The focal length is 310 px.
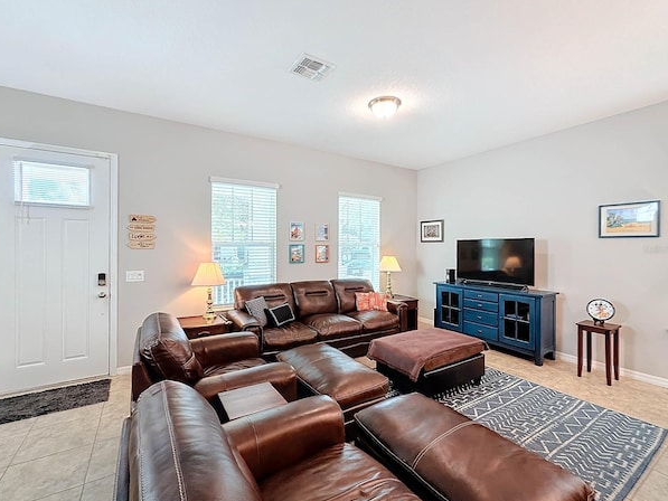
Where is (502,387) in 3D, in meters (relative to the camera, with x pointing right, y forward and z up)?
(1.70, 3.21, -1.38)

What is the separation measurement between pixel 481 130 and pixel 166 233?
4139 millimetres

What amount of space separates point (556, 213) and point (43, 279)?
596 cm

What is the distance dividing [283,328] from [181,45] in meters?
2.85

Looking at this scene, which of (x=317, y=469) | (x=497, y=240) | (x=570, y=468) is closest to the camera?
(x=317, y=469)

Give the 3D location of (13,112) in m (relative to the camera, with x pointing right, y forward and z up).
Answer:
(-3.10, 2.97, 1.34)

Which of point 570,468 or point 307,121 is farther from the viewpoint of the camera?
point 307,121

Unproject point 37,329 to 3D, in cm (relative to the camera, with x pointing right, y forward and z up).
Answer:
(-296, 308, -79)

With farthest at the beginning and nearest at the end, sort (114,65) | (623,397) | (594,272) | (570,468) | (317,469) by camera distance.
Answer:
(594,272), (623,397), (114,65), (570,468), (317,469)

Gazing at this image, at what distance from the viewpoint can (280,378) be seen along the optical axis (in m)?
2.14

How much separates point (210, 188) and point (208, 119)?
83cm

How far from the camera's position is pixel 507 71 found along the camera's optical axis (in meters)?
2.69

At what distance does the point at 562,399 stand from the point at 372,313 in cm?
213

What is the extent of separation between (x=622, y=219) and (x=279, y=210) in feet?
13.6

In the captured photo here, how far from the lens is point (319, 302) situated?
435 cm

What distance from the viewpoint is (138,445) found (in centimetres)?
90

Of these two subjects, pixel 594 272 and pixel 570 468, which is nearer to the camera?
pixel 570 468

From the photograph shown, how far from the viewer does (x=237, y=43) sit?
2.31 meters

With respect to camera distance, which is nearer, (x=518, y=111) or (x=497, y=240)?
(x=518, y=111)

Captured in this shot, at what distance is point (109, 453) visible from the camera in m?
2.18

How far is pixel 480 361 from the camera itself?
320 centimetres

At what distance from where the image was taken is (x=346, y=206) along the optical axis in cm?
526

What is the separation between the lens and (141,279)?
358cm
